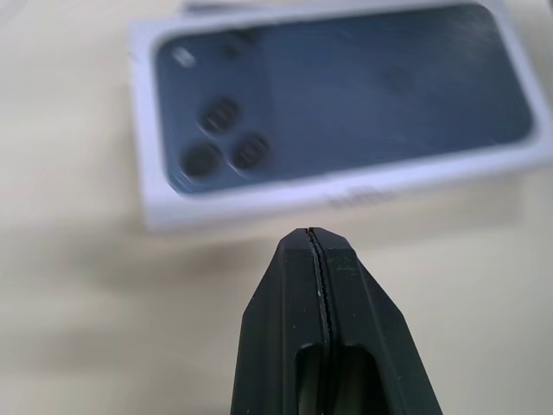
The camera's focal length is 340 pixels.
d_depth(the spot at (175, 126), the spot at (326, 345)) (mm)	69
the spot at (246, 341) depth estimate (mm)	61
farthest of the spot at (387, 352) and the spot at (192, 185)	spot at (192, 185)
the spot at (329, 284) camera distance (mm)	68
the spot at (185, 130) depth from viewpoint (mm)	127
